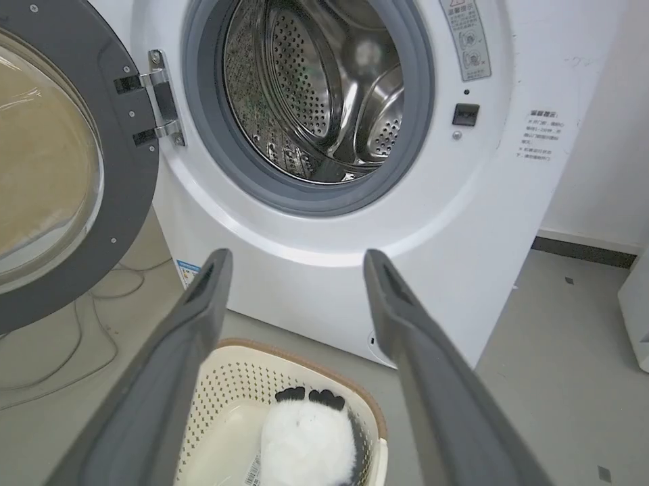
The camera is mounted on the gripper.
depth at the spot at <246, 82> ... 71 centimetres
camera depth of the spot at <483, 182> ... 37 centimetres
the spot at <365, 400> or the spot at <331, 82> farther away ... the spot at <331, 82>
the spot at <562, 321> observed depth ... 75 centimetres
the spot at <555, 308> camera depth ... 78 centimetres
